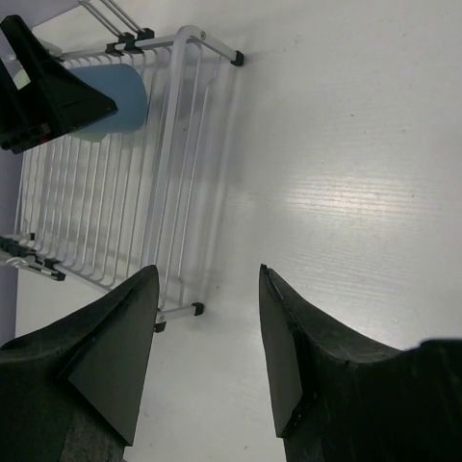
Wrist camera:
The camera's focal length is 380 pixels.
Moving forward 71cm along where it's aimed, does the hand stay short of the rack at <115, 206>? No
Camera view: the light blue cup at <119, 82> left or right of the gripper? I'd say left.
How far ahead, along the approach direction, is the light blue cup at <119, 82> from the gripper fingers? 29.8cm or so.
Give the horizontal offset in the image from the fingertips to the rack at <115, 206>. It's 15.4cm to the left.
